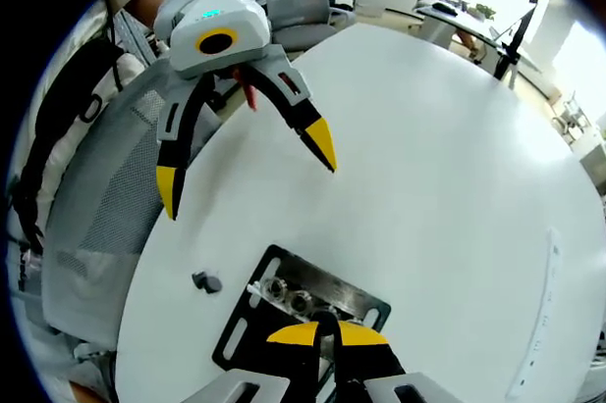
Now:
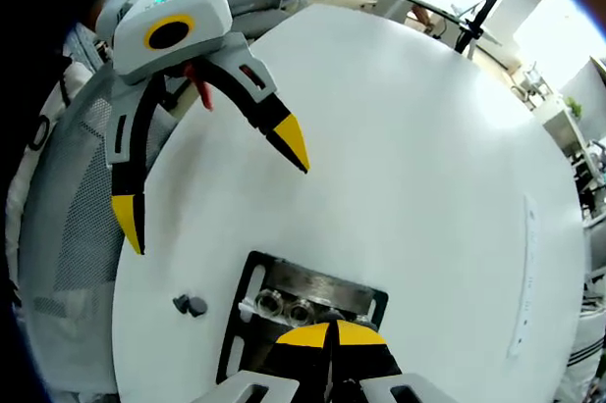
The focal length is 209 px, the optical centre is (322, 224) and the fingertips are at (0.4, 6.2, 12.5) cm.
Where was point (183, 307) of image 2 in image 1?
[199, 283]
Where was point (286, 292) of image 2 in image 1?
[292, 283]
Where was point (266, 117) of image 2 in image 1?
[300, 118]
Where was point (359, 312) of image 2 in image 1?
[357, 315]
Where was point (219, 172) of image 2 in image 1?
[255, 168]
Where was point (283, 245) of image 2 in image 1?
[301, 244]
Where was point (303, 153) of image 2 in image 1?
[331, 153]
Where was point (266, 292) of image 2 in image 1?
[274, 279]
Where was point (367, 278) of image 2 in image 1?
[375, 287]
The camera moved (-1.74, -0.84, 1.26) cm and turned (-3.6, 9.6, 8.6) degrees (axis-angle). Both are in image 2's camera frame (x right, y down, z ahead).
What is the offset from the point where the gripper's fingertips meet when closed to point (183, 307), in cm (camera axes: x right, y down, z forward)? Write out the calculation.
Same point in image 1: (199, 283)
Lens distortion: too large to triangulate
Estimated depth ≈ 15.6 cm
Right of the camera ≈ -13.4 cm
Down from the camera ≈ 8.0 cm
Offset = (right, down, depth) - fingertips = (-13.4, 8.0, 15.6) - (0.4, 6.2, 12.5) = (-13.8, 1.8, 3.1) cm
Between the fingers? no
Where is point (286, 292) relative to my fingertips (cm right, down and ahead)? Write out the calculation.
Same point in image 1: (292, 283)
Lens distortion: small
Without the rotation = (292, 283) rotated by (3.6, -9.6, -8.6) degrees = (265, 277)
Disparity in x = 265 - 286 = -21 px
Pixels from centre = 265 - 322 = -57 px
Depth = (focal length * move right - pixels from centre * move ahead) / disparity = (209 * (-1.74) - (-57) * 1.26) / (-21) = (-363.66 - (-71.82)) / (-21) = -291.84 / (-21) = 13.9 cm
Right of the camera ≈ -2.5 cm
Down from the camera ≈ 4.8 cm
Offset = (right, down, depth) - fingertips = (-2.5, 4.8, 13.9) - (0.4, 6.2, 12.5) = (-2.9, -1.4, 1.4) cm
Between the fingers? maybe
